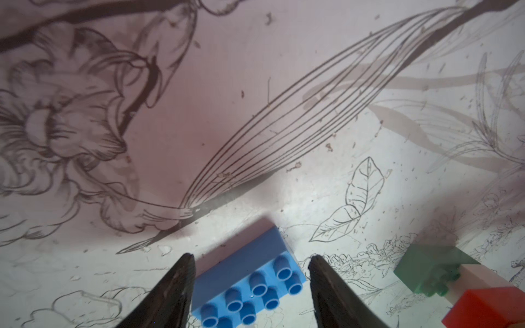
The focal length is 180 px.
Depth reading at the long blue plastic brick? Measure in centimeters.
Answer: About 10.3 centimetres
If I wanted my jaws lined up with the long blue plastic brick, how far would I slide sideways? Measure in centimeters.
Answer: 0.5 centimetres to the left
wrist view, how much up or down to line the jaws with the long blue plastic brick? Measure in centimeters.
Answer: 1.7 centimetres down
